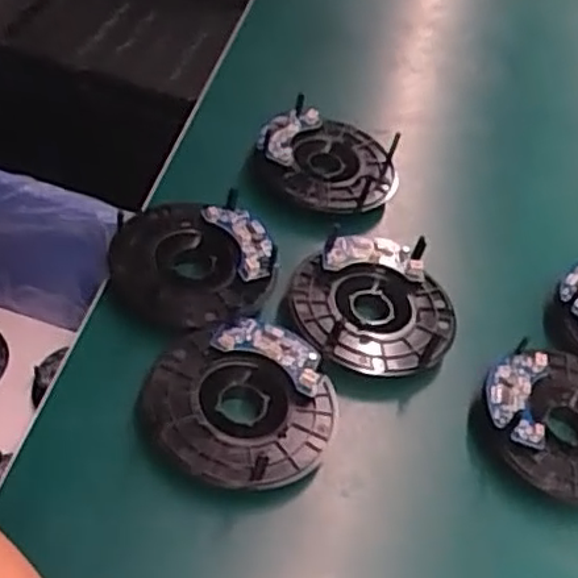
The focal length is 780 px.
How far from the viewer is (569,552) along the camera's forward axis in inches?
16.43

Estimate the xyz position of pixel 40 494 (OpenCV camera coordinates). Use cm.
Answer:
(-12.7, 10.5, 38.3)

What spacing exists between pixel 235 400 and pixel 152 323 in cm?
6.7

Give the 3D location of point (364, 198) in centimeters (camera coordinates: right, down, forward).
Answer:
(5.2, -6.3, 55.8)

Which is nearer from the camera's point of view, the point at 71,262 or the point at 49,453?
the point at 49,453

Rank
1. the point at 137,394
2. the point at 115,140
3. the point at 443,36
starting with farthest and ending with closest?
the point at 115,140 > the point at 443,36 > the point at 137,394

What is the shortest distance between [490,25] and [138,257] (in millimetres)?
495

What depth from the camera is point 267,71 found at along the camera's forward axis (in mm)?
784

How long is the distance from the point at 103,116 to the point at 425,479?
0.66 m

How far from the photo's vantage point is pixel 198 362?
16.97 inches

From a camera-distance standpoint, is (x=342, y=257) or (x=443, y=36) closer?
(x=342, y=257)

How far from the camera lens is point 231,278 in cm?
47.6

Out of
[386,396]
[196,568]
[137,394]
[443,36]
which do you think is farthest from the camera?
[443,36]

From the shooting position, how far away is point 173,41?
1.07 meters

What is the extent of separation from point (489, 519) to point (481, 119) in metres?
0.37

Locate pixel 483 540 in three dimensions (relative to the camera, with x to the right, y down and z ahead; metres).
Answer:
(0.104, 0.135, 0.415)

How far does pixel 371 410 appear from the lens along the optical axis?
462 mm

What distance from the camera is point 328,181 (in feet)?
1.85

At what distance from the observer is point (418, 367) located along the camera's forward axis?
0.47 meters

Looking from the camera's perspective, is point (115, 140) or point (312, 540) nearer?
point (312, 540)

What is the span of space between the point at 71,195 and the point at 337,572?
0.50 m

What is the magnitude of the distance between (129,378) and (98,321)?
0.156 ft

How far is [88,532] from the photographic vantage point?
1.224ft
